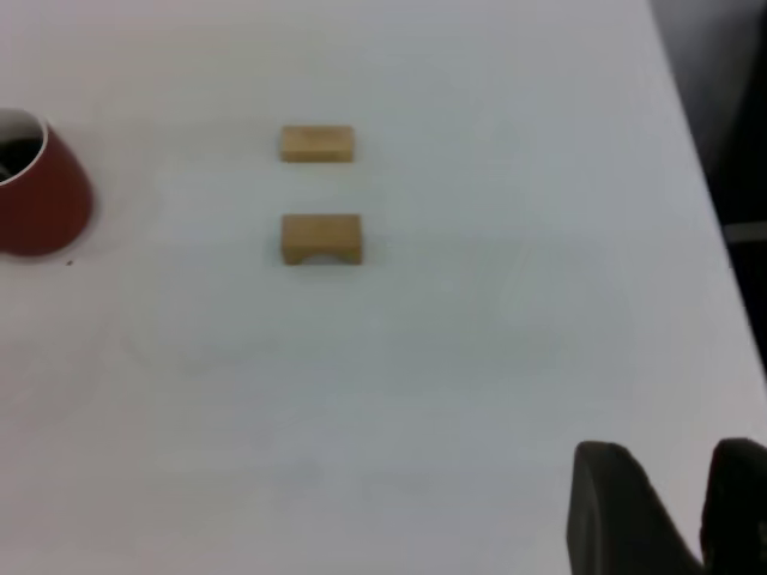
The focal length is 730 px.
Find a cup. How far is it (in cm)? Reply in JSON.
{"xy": [36, 198], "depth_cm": 53.9}
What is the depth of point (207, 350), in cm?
53.8
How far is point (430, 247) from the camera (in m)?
0.590
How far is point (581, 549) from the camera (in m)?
0.114
